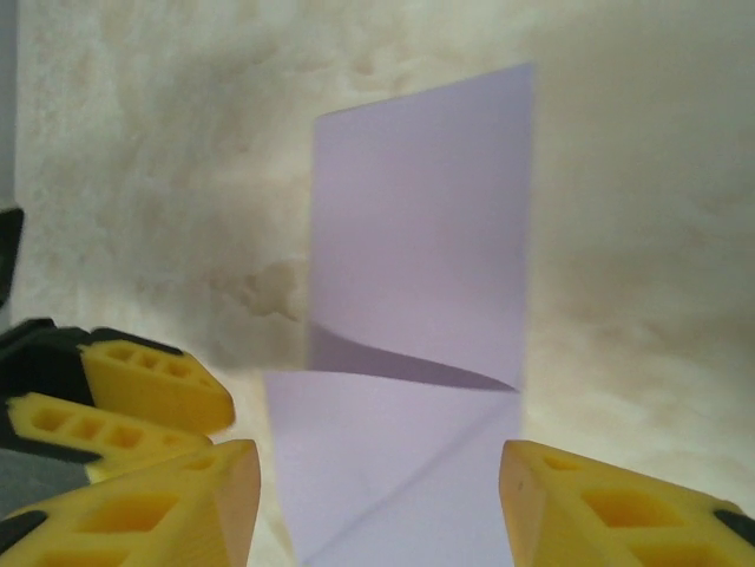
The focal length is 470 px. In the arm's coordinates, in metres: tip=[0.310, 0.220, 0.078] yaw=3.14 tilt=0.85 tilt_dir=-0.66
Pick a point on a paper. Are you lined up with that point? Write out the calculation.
Paper: pixel (394, 425)
Where the gripper would land if lowered straight down: (524, 406)
Error right in the picture ~ -0.051 m
Error up in the picture ~ -0.014 m
Picture right, in the arm's axes = (cos(yaw), sin(yaw)) = (cos(3.14), sin(3.14)) = (-1.000, 0.002)
Picture up, in the arm's axes = (-sin(yaw), cos(yaw)) = (-0.002, -1.000)
Move = error right * picture right + error up * picture up = -0.051 * (-1.000, 0.002) + (-0.014) * (-0.002, -1.000) = (0.051, 0.014) m
Goal = tip + move = (0.310, 0.220) + (0.051, 0.014) = (0.361, 0.234) m
Length of the move = sqrt(0.051**2 + 0.014**2) = 0.053 m
Lined up (within 0.02 m)? 0.053 >= 0.02, so no
